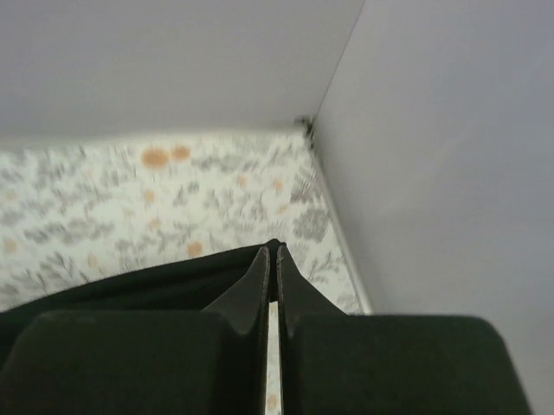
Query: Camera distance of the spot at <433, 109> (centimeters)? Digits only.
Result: 35.8
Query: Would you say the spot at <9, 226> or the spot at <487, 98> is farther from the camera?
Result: spot at <9, 226>
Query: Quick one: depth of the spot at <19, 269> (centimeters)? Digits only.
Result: 40.9
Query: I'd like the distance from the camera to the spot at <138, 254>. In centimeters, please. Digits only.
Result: 44.7
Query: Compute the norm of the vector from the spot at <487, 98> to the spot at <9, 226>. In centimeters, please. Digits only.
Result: 55.9
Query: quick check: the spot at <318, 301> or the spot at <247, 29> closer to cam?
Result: spot at <318, 301>
